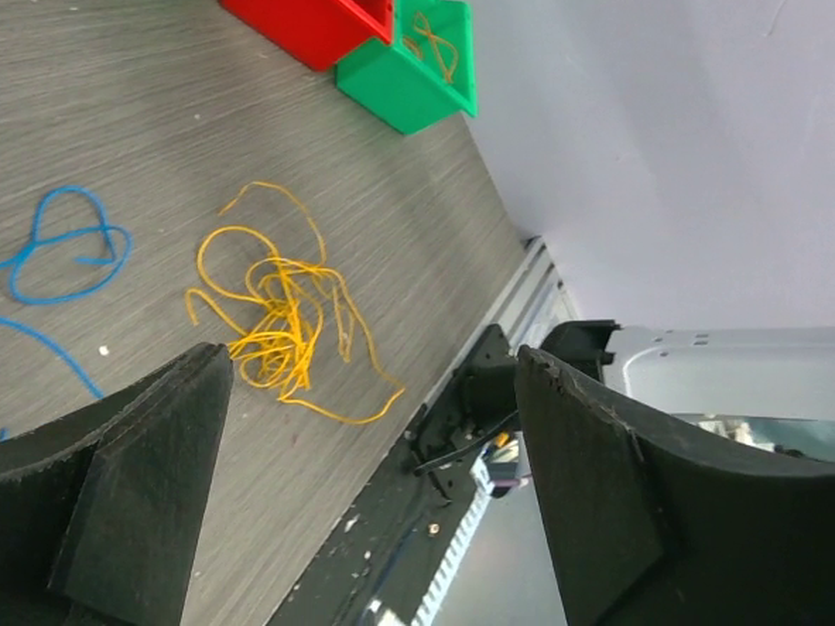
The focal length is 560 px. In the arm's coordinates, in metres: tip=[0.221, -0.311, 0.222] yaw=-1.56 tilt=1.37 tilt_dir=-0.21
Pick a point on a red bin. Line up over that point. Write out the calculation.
Red bin: at (315, 3)
Going straight down, the gripper lands at: (77, 434)
Offset right in the image: about 0.080 m
Offset up in the image: about 0.311 m
Image right, in the arm's axes = (cos(yaw), sin(yaw)) = (cos(-1.56), sin(-1.56)) = (0.011, -1.000)
Image up, in the arm's axes = (-sin(yaw), cos(yaw)) = (1.000, 0.011)
Move = offset right * image right + offset up * image up = 0.080 * (0.011, -1.000) + 0.311 * (1.000, 0.011) = (0.312, -0.077) m
New position = tip + move = (0.221, -0.311) + (0.312, -0.077) = (0.533, -0.388) m
Length of the move = sqrt(0.312^2 + (-0.077)^2) = 0.321 m
Already lined up (within 0.02 m)? 0.321 >= 0.02, so no
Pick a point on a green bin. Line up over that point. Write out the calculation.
Green bin: at (403, 88)
Going straight down, the gripper lands at: (77, 434)
Offset right in the image: about 0.194 m
Offset up in the image: about 0.315 m
Image right, in the arm's axes = (cos(yaw), sin(yaw)) = (cos(-1.56), sin(-1.56)) = (0.011, -1.000)
Image up, in the arm's axes = (-sin(yaw), cos(yaw)) = (1.000, 0.011)
Move = offset right * image right + offset up * image up = 0.194 * (0.011, -1.000) + 0.315 * (1.000, 0.011) = (0.317, -0.191) m
New position = tip + move = (0.221, -0.311) + (0.317, -0.191) = (0.538, -0.502) m
Length of the move = sqrt(0.317^2 + (-0.191)^2) = 0.370 m
Already lined up (within 0.02 m)? 0.370 >= 0.02, so no
